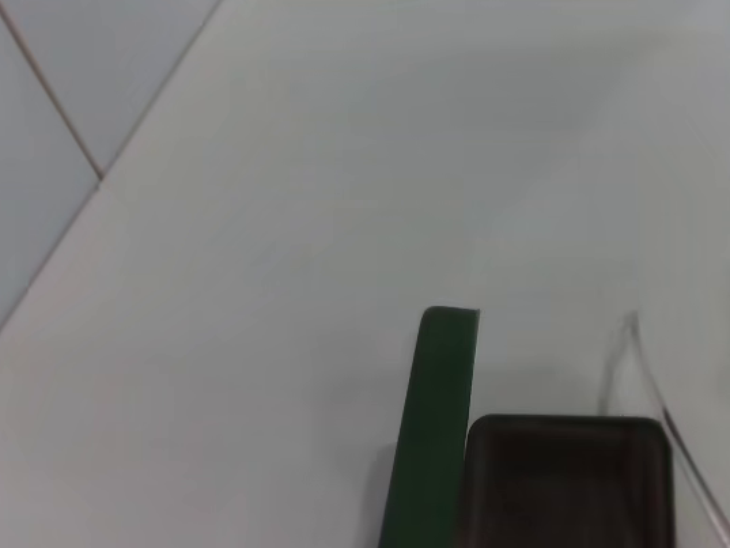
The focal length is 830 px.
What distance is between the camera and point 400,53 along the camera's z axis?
0.440 metres

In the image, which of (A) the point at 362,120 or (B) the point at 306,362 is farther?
(A) the point at 362,120

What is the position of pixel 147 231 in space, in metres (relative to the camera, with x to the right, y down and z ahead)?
(-0.102, -0.020, 0.388)

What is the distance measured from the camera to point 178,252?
376 mm

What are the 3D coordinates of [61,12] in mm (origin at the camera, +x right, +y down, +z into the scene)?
(-137, -118, 378)

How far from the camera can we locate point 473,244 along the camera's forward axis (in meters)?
0.344

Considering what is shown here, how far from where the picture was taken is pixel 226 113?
435 mm

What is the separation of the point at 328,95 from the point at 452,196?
0.104 metres

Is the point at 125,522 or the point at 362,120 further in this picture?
the point at 362,120

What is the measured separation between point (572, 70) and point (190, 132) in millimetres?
194

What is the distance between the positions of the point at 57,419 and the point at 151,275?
74 mm

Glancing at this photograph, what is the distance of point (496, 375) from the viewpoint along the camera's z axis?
0.987ft

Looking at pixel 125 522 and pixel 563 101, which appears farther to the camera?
pixel 563 101

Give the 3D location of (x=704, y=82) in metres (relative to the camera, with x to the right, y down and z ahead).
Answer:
(0.155, -0.087, 0.379)

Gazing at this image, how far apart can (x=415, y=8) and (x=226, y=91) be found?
115 millimetres

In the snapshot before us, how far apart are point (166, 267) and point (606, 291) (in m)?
0.189

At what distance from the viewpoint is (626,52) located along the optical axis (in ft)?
1.324

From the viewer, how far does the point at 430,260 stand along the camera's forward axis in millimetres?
343

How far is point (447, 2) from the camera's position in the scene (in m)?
0.461

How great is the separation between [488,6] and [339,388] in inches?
9.71

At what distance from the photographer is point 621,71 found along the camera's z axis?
39.5 centimetres
